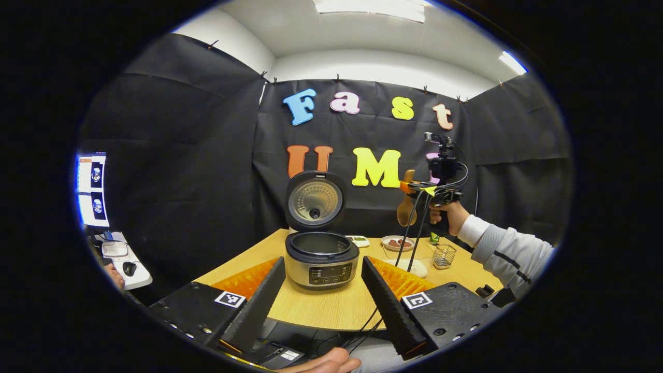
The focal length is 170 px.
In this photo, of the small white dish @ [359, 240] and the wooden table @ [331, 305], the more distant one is the small white dish.
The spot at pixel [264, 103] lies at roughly 111.5 cm from the camera.
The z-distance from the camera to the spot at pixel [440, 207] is 33.9 cm.
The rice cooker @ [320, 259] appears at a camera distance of 41.0 cm.
